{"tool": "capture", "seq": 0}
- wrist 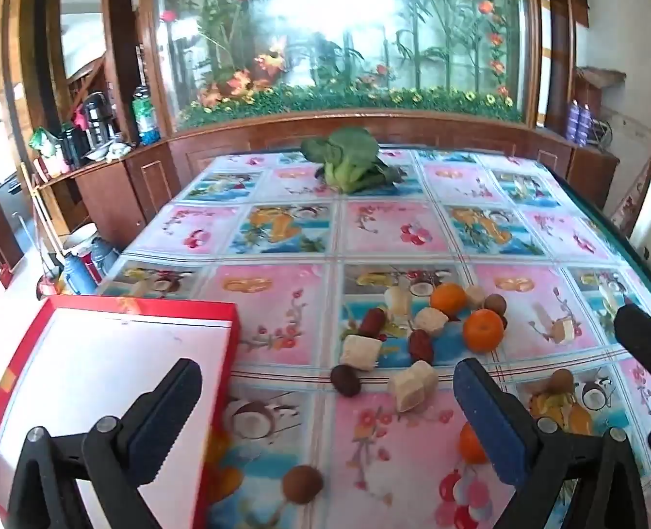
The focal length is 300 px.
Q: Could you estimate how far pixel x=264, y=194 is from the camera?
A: 19.2 inches
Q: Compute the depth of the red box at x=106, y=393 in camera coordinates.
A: 7.5 inches
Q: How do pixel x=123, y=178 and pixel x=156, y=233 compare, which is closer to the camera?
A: Pixel x=156, y=233
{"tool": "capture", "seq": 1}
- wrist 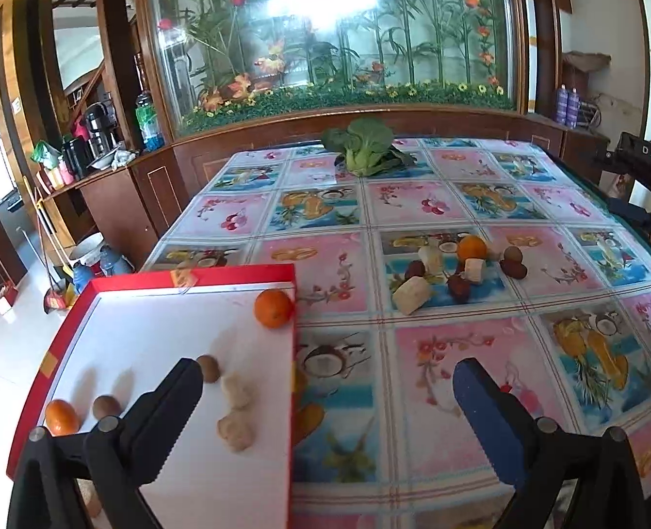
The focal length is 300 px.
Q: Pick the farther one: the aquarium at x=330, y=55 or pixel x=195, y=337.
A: The aquarium at x=330, y=55
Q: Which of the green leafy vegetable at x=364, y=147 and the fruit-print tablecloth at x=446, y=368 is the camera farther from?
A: The green leafy vegetable
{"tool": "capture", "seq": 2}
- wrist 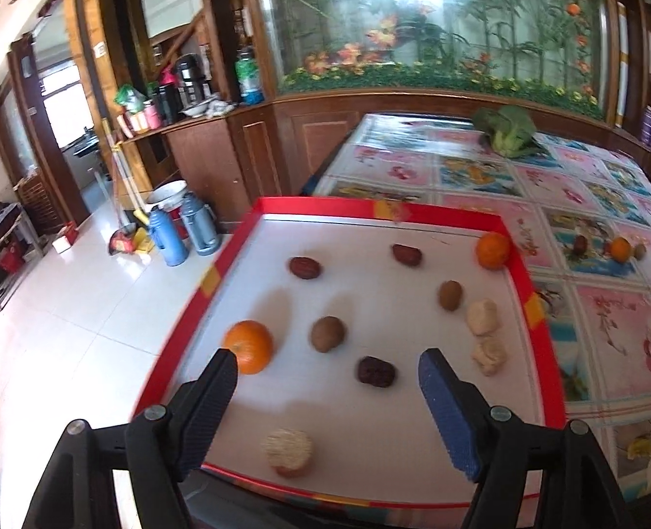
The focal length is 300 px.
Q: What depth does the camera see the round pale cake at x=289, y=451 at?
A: 5.4 inches
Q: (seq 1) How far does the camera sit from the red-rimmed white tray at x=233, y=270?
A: 11.4 inches
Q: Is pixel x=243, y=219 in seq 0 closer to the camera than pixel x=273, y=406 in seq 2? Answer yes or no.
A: No
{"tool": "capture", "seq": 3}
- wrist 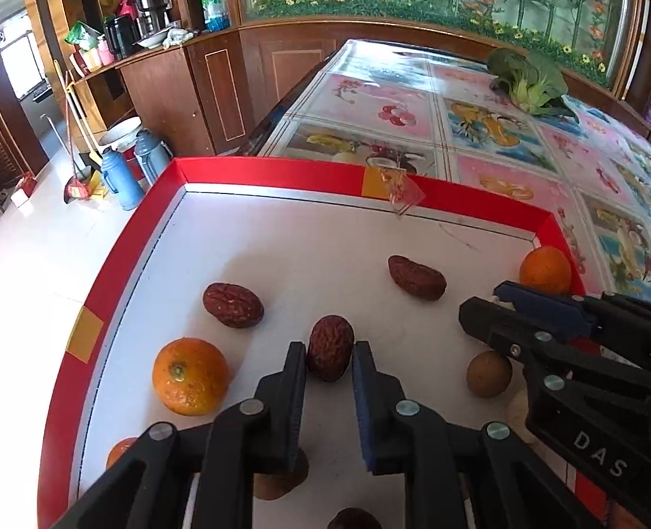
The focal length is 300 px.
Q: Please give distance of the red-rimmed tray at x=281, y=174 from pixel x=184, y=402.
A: 5.5 inches
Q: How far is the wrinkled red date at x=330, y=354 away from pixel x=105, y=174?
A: 62.0 inches
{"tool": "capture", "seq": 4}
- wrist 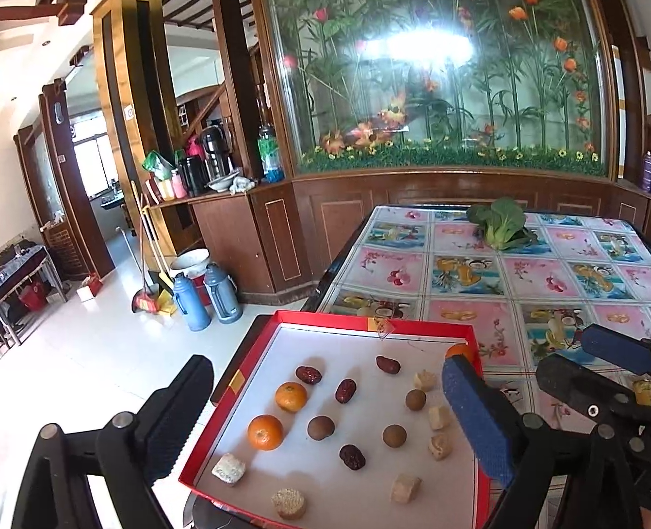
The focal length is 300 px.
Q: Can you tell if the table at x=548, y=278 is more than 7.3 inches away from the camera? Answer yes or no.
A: Yes
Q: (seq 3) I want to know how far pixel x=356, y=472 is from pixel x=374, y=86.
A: 15.3 inches
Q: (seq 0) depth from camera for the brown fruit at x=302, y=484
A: 5.5 inches
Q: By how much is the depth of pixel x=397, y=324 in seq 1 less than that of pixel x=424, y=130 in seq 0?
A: 36.9 inches
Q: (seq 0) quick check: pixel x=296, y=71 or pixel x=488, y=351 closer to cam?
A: Pixel x=488, y=351
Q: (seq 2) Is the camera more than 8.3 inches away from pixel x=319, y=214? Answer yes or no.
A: Yes
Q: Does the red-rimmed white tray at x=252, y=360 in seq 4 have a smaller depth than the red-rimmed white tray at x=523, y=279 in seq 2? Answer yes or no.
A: No
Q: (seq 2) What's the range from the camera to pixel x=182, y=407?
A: 2.8 inches
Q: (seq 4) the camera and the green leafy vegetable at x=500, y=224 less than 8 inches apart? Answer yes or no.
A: No
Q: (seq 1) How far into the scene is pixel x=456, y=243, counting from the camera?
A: 13.0 inches
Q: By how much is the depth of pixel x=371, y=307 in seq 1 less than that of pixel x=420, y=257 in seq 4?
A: 11.4 inches
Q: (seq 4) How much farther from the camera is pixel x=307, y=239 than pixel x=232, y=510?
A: 60.4 inches
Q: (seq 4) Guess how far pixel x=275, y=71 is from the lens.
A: 52.1 inches
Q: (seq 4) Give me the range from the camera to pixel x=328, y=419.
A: 10.2 inches
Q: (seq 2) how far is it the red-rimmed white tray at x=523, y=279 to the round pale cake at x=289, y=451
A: 8.7 inches
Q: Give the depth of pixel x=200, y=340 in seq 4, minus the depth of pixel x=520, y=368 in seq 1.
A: 56.3 inches
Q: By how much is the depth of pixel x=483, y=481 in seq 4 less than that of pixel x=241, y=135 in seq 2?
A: 46.8 inches
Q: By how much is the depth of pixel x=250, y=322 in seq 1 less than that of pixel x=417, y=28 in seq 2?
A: 29.0 inches
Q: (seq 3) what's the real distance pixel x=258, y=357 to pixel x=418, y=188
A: 4.9 inches
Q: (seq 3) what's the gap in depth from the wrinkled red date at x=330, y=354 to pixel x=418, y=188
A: 1.8 inches
